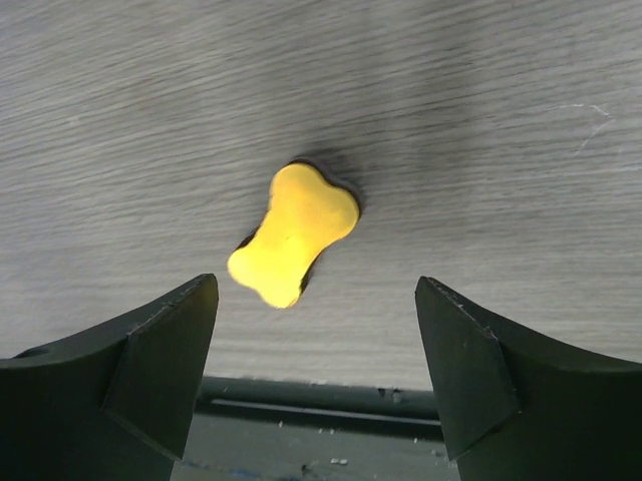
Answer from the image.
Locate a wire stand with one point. not in the image
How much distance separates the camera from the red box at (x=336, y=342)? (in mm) not in frame
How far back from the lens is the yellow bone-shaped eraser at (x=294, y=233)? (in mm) 171
